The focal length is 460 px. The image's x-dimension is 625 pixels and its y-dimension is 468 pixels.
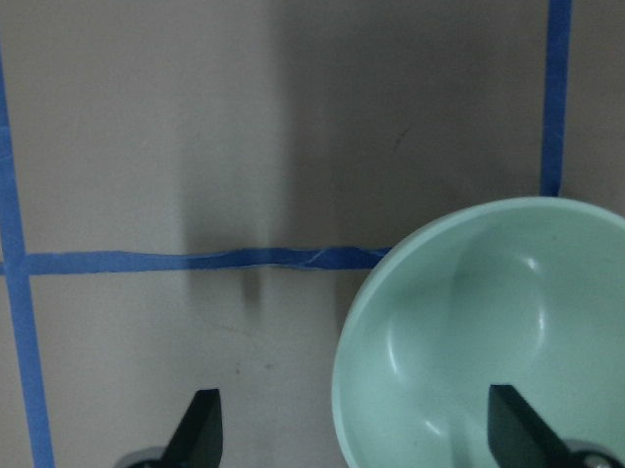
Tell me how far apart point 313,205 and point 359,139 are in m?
0.035

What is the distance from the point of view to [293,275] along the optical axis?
0.683 feet

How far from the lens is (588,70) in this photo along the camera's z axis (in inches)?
7.75

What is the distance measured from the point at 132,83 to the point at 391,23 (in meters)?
0.111

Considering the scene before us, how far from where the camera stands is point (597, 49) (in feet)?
0.641

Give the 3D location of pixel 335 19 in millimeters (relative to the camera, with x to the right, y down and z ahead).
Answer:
(9, -89, 189)

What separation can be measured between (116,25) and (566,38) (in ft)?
0.619

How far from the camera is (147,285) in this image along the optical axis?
20.7 centimetres

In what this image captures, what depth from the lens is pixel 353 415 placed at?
0.562 ft

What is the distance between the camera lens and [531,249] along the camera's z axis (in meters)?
0.193

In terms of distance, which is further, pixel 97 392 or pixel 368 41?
pixel 97 392

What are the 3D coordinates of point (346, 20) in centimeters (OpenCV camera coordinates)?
(1.4, -8.9, 19.0)

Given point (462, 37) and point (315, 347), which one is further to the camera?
point (315, 347)

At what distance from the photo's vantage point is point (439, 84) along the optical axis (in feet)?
0.641

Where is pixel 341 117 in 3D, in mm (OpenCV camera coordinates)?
(12, -50, 197)

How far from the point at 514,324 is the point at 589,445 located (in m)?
0.056

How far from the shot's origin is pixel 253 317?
8.30 inches

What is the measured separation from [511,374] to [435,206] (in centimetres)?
8.7

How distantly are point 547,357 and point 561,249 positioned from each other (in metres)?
0.058

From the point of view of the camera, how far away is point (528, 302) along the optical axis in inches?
8.17
